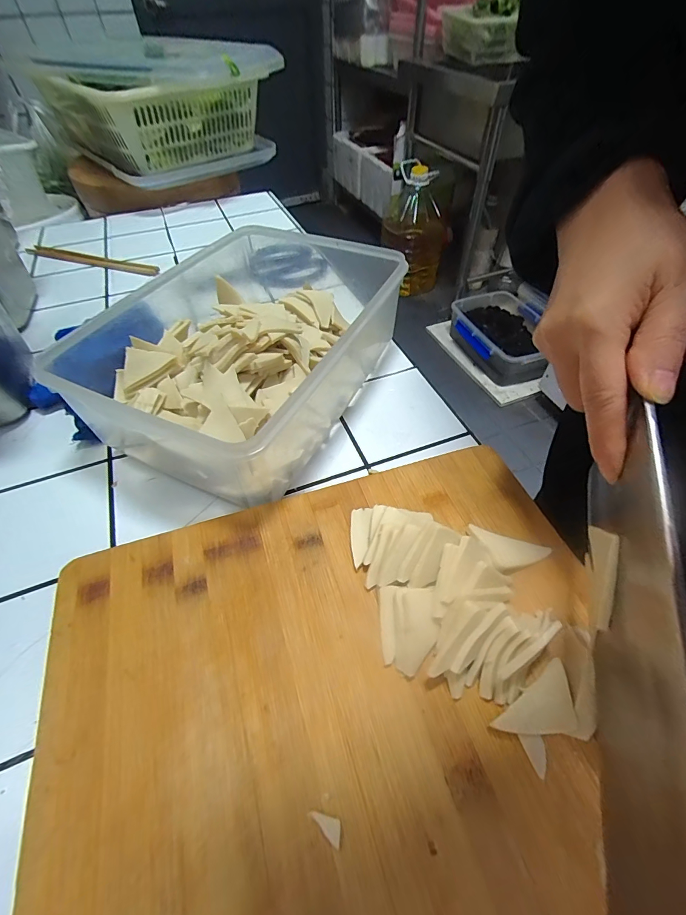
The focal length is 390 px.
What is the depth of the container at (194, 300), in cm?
34.7
